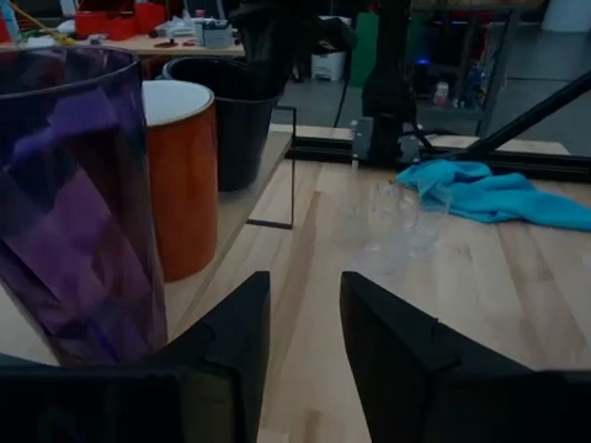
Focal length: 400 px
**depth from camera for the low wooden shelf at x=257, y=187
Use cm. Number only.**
40.7

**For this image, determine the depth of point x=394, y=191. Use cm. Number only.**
71.3

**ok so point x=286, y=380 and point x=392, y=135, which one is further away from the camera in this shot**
point x=392, y=135

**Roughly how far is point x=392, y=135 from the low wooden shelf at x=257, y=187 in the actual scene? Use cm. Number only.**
42.8

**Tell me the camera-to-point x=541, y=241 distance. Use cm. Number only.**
59.1

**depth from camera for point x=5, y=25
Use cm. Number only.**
248.0

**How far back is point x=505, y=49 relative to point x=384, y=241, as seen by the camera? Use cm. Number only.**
192.3

